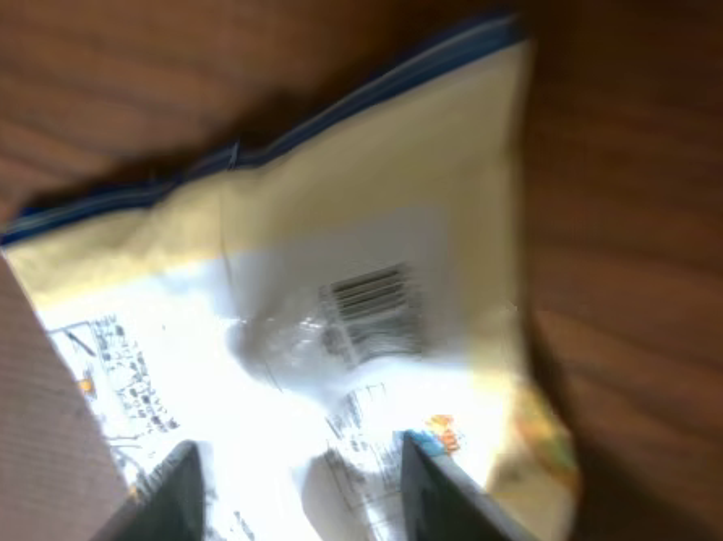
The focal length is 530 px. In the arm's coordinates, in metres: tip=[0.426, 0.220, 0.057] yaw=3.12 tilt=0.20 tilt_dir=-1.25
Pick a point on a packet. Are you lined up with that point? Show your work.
Packet: at (271, 292)
Going straight down, the gripper lands at: (299, 375)
Error right in the image ≈ -0.008 m
Error up in the image ≈ 0.024 m
Image right, in the arm's axes = (cos(yaw), sin(yaw)) = (cos(3.12), sin(3.12)) = (-1.000, 0.022)
Image up, in the arm's axes = (-sin(yaw), cos(yaw)) = (-0.022, -1.000)
Move = error right × image right + error up × image up = -0.008 × (-1.000, 0.022) + 0.024 × (-0.022, -1.000) = (0.007, -0.024) m
Goal = tip + move = (0.426, 0.220) + (0.007, -0.024) = (0.433, 0.196) m
Length of the move = √(0.007² + (-0.024)²) = 0.025 m
Lined up (within 0.02 m)? 0.025 ≥ 0.02, so no
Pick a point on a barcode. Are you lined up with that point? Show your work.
Barcode: at (373, 300)
Going straight down, the gripper lands at: (299, 375)
Error right in the image ≈ 0.019 m
Error up in the image ≈ 0.022 m
Image right, in the arm's axes = (cos(yaw), sin(yaw)) = (cos(3.12), sin(3.12)) = (-1.000, 0.022)
Image up, in the arm's axes = (-sin(yaw), cos(yaw)) = (-0.022, -1.000)
Move = error right × image right + error up × image up = 0.019 × (-1.000, 0.022) + 0.022 × (-0.022, -1.000) = (-0.019, -0.022) m
Goal = tip + move = (0.426, 0.220) + (-0.019, -0.022) = (0.407, 0.198) m
Length of the move = √((-0.019)² + (-0.022)²) = 0.029 m
Lined up (within 0.02 m)? 0.029 ≥ 0.02, so no
